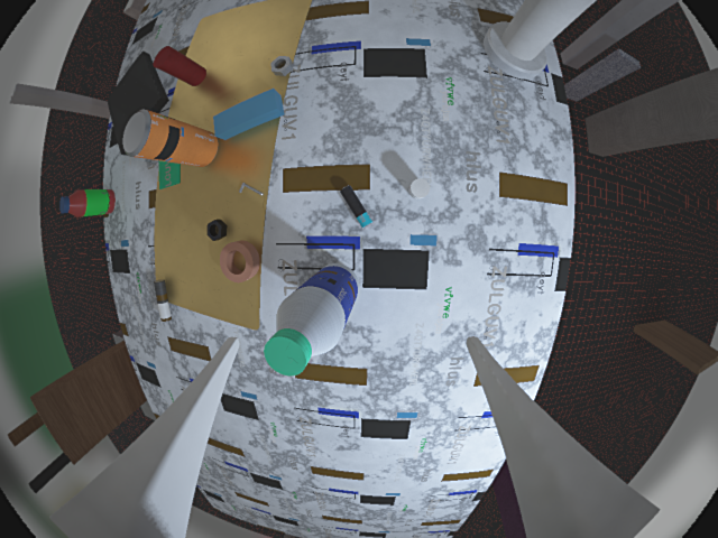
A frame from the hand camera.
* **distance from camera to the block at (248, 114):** 26.5 centimeters
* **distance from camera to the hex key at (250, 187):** 30.5 centimeters
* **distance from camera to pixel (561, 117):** 23.7 centimeters
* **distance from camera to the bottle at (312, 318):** 18.4 centimeters
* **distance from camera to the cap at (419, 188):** 25.8 centimeters
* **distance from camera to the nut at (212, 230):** 32.1 centimeters
